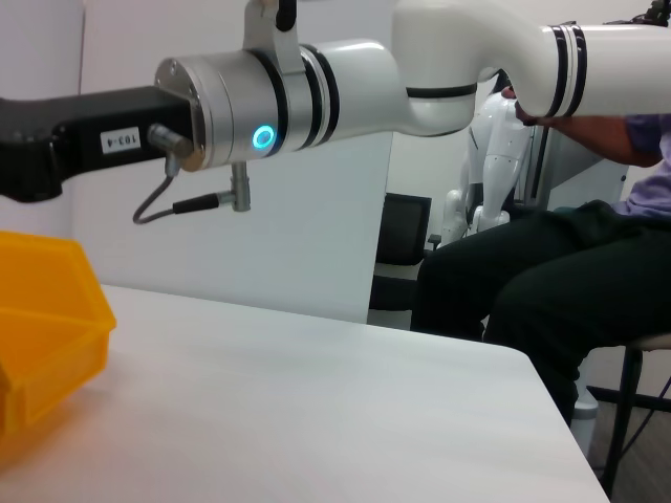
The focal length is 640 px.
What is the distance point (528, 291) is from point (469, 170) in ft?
3.66

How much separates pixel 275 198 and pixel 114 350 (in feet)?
0.94

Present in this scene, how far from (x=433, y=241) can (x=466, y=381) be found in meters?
1.90

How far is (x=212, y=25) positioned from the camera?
2.558 feet

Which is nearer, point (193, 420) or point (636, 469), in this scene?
point (193, 420)

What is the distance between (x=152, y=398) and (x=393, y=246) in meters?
2.18

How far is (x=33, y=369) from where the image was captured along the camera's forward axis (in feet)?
1.29

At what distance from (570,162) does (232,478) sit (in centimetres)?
175.7

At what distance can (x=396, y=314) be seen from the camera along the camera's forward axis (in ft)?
7.86

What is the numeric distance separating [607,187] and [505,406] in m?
1.55

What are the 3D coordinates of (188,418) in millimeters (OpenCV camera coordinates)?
(-107, 126, 491)

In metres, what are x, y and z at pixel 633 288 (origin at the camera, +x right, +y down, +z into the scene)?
(0.461, 0.052, 0.973)

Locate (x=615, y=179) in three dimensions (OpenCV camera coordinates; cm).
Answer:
(86.9, -22.5, 194.8)

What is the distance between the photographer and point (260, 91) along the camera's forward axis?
40.2cm

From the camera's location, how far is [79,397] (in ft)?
1.65

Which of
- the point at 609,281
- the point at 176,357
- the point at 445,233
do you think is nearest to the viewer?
the point at 176,357

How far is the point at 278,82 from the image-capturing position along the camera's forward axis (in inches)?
16.03

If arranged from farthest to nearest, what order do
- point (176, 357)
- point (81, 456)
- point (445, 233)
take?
point (445, 233)
point (176, 357)
point (81, 456)

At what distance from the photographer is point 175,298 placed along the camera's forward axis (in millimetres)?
816

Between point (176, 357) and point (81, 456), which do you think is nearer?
point (81, 456)

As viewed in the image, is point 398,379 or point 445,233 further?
point 445,233

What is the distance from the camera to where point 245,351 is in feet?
2.15

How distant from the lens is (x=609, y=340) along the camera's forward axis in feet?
3.25
